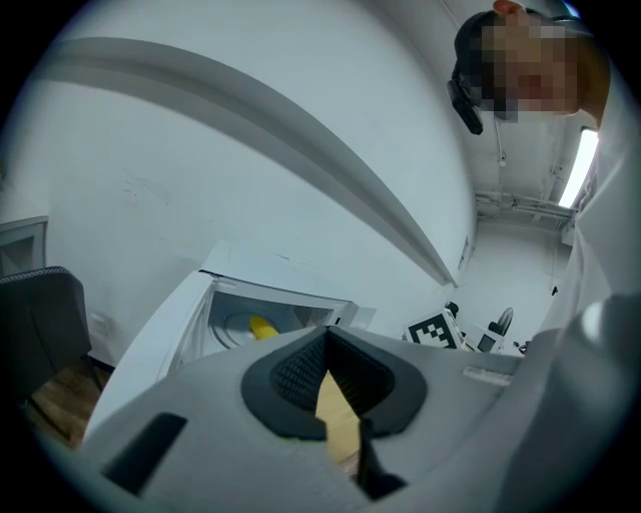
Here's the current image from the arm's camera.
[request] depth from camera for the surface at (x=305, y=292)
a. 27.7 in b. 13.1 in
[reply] b
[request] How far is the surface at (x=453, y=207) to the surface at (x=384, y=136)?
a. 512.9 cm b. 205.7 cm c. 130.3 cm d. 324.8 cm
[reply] c
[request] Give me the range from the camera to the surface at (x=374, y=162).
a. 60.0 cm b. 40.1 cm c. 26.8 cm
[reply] a
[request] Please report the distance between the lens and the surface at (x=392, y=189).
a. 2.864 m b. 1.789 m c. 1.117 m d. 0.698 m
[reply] d
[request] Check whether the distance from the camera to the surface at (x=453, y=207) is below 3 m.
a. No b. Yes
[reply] b
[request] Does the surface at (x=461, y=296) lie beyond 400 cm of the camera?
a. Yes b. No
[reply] b
